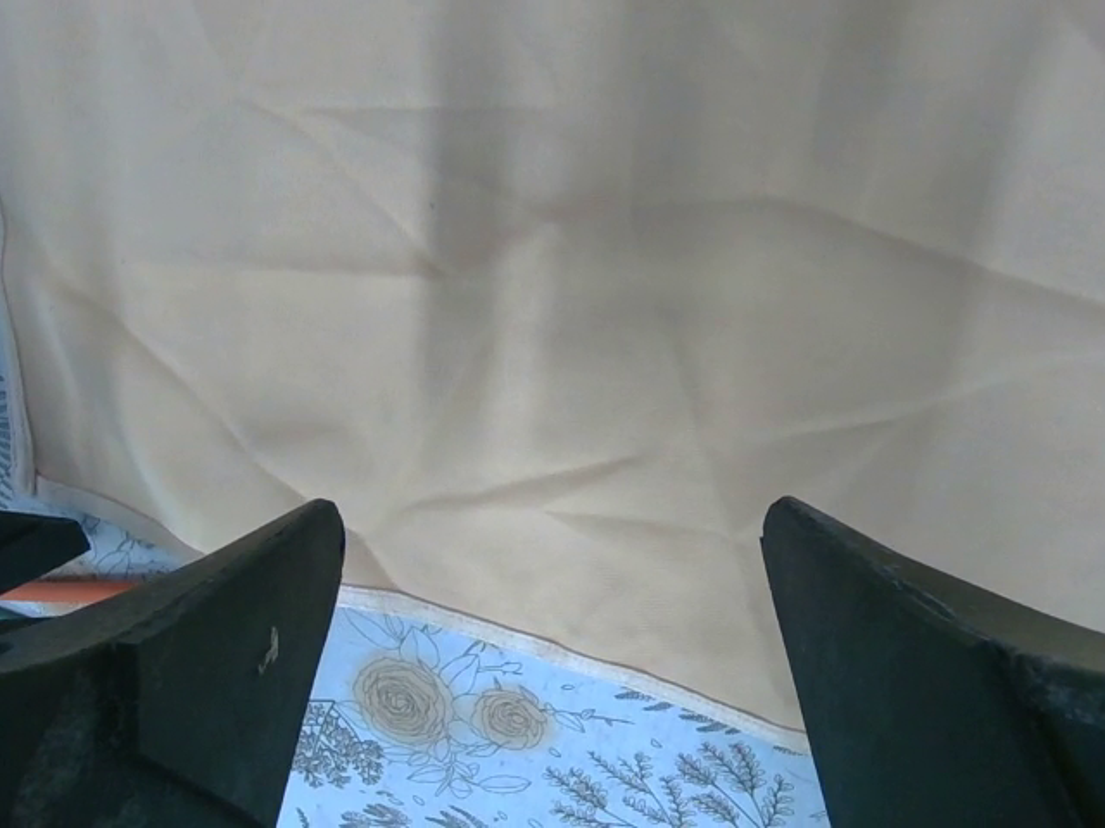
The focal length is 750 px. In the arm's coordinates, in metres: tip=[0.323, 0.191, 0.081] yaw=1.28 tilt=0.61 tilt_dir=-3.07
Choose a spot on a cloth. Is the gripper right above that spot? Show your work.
Cloth: pixel (541, 275)
Where the gripper would land: (618, 407)
Offset right in the picture ≈ -0.023 m
Offset up in the picture ≈ 0.038 m
Picture right, in the arm's axes = (cos(yaw), sin(yaw)) = (cos(1.28), sin(1.28)) = (0.287, 0.958)
Picture up, in the arm's axes = (-sin(yaw), cos(yaw)) = (-0.958, 0.287)
Move = offset right * picture right + offset up * picture up = -0.023 * (0.287, 0.958) + 0.038 * (-0.958, 0.287) = (-0.043, -0.011) m
Goal = tip + move = (0.323, 0.191) + (-0.043, -0.011) = (0.280, 0.180) m
Length of the move = sqrt((-0.043)^2 + (-0.011)^2) = 0.044 m
Lined up (within 0.02 m)? 0.044 >= 0.02, so no
